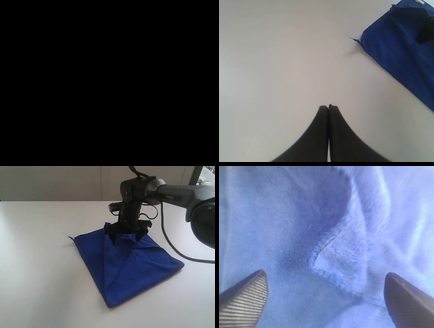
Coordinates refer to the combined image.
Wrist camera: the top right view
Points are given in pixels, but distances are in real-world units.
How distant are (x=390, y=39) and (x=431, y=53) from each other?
0.104m

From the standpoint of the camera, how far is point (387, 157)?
312 mm

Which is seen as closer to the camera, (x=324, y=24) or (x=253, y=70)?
(x=253, y=70)

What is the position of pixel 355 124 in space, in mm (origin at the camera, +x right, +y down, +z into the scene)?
(61, 103, 339)

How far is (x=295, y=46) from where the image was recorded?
1.414ft

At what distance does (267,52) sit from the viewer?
0.417m

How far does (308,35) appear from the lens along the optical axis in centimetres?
45.1

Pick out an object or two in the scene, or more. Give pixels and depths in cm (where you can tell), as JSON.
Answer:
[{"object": "small white tag", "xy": [419, 2]}, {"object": "towel", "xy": [400, 50], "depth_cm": 42.5}]

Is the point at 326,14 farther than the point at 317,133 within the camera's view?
Yes

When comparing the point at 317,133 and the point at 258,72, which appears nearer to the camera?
the point at 317,133

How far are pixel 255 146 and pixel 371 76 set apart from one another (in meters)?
0.284

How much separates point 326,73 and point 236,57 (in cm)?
22.1

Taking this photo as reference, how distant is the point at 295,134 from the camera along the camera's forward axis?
0.324m

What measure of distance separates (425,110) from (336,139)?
0.358 meters

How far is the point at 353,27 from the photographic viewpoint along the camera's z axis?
47.2cm

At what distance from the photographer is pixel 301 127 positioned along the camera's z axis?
0.330 meters

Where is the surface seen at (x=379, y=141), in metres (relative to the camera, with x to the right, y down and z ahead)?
(0.105, 0.132, 0.325)

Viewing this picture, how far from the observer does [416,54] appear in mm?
417
